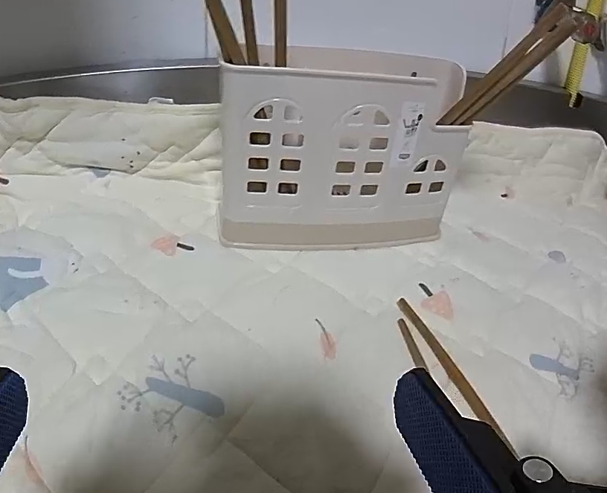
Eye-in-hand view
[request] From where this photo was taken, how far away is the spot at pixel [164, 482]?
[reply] 0.196 meters
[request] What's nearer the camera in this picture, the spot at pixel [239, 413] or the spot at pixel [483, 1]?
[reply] the spot at pixel [239, 413]
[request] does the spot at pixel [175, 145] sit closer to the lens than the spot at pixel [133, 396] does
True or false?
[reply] false
